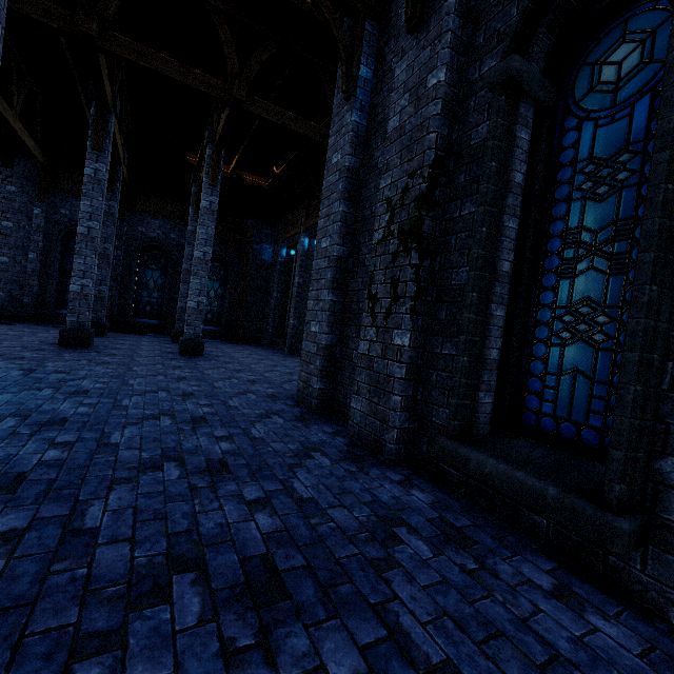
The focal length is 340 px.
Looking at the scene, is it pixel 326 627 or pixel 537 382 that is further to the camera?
pixel 537 382

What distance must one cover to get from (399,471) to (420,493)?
481 mm

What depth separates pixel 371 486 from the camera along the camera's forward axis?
10.6 ft

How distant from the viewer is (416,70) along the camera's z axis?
4.13m

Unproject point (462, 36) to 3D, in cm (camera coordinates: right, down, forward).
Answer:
(143, -341, 382)

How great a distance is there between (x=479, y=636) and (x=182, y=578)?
1565mm

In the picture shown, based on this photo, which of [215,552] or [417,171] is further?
[417,171]

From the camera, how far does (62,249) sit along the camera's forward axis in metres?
15.5

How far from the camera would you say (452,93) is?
382 cm

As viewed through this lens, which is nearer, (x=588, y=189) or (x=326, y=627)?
(x=326, y=627)

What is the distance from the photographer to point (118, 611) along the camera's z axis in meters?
1.57

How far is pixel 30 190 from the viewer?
1454 cm

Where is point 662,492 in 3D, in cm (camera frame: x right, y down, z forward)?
(197, 94, 204)

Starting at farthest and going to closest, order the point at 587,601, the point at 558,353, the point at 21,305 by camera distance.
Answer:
1. the point at 21,305
2. the point at 558,353
3. the point at 587,601

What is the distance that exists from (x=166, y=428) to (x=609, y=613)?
13.8 ft

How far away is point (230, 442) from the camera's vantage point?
385cm

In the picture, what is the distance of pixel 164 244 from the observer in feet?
55.4

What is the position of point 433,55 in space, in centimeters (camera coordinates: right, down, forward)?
(111, -325, 388)

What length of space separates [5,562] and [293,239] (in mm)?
17002

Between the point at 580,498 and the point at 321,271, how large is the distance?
471cm

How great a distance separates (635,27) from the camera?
9.18ft

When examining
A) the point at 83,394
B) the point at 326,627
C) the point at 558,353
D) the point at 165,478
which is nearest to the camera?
the point at 326,627

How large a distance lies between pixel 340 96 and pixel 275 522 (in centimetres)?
666
